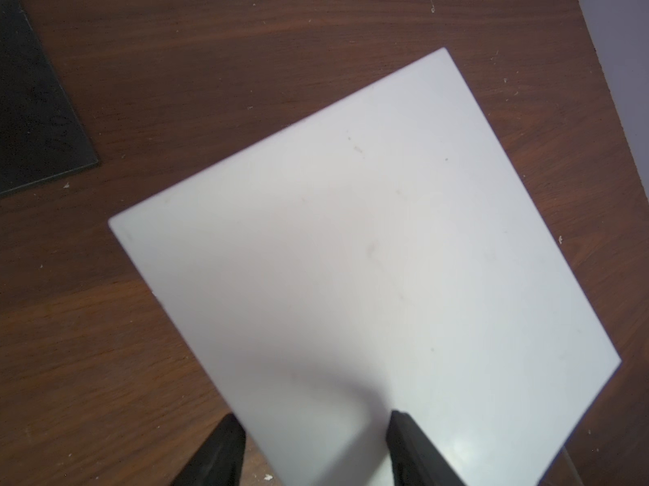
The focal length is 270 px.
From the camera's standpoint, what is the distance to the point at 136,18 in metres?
0.232

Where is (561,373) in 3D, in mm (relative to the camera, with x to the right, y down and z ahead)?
(107, 55, 125)

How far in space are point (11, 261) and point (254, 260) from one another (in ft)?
0.692

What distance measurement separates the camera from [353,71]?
0.988 ft

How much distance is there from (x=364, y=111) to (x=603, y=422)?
487mm

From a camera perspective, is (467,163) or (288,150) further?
(467,163)

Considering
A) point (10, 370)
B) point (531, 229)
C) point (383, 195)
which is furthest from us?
point (10, 370)

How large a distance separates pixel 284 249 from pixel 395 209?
4.7 cm

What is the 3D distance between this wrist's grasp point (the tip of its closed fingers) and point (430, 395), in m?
0.043

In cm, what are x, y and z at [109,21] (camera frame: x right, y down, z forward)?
(-17.5, -16.8, 22.4)

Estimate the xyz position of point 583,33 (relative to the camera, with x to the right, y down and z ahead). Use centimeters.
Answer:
(40.8, -31.1, 47.1)

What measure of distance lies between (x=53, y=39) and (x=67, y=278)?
171 mm

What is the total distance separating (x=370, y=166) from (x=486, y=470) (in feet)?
0.381

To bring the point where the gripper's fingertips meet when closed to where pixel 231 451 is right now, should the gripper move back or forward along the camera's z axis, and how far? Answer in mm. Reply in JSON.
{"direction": "back", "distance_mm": 18}

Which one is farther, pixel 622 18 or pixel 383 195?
pixel 622 18

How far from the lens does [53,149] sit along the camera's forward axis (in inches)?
7.56

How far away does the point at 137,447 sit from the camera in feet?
0.585

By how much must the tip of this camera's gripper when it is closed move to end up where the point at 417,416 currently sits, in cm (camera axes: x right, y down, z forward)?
(3.7, 0.1, 0.3)

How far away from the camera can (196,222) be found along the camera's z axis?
80 millimetres

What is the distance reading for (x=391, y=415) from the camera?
0.290 feet

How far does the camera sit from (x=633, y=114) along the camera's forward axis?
47.9 cm

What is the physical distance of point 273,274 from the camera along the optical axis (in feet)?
0.280

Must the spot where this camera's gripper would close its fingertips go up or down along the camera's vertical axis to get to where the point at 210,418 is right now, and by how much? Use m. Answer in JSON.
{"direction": "down", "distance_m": 0.069}

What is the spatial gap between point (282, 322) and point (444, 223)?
7.6 cm

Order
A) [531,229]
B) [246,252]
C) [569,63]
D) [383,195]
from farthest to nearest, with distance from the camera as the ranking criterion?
[569,63] → [531,229] → [383,195] → [246,252]

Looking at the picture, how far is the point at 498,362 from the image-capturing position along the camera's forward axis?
0.367 ft

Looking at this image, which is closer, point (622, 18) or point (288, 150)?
point (288, 150)
